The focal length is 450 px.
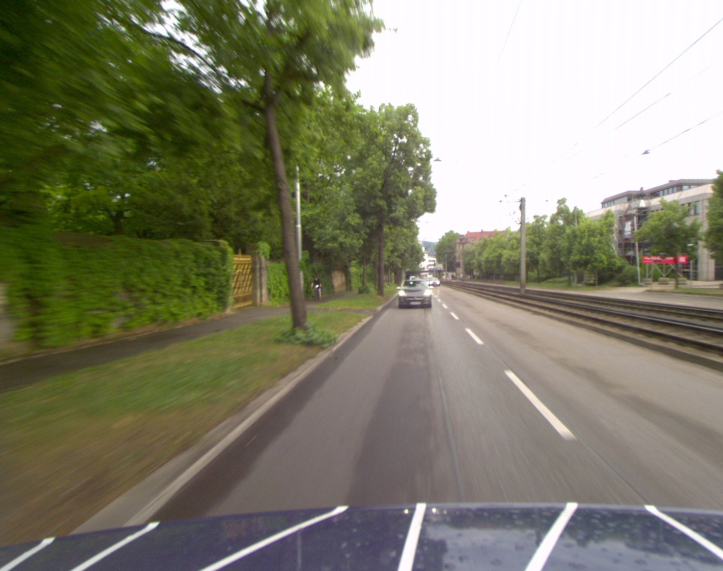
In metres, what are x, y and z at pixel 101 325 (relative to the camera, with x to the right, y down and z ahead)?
(-6.03, 0.94, 11.57)

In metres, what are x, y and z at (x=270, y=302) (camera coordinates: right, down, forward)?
(-4.46, 0.85, 23.87)

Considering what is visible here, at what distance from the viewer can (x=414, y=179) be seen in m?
30.0

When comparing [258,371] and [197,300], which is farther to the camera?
[197,300]

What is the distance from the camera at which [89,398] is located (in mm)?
6230

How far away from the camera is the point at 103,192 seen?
27.9 m

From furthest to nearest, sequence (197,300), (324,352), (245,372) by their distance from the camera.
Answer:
(197,300) > (324,352) > (245,372)

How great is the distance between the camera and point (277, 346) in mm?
9741

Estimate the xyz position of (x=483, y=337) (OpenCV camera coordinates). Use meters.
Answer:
(3.35, 1.41, 11.75)

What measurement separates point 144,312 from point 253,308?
860 cm

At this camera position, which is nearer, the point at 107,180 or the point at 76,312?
the point at 76,312

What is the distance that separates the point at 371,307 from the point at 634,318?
12350mm

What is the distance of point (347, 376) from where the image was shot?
793 centimetres

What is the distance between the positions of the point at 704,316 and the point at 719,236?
16466 millimetres

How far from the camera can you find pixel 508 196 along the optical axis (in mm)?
31757

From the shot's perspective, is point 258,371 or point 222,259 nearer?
point 258,371

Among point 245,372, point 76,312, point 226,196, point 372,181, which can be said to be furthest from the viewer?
point 372,181

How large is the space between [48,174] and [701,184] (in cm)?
7094

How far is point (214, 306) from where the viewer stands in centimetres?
1713

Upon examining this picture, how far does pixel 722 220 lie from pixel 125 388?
33.2 meters

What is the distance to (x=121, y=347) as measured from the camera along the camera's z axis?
11403mm

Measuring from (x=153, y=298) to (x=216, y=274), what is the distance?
322 centimetres

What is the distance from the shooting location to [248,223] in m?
22.9
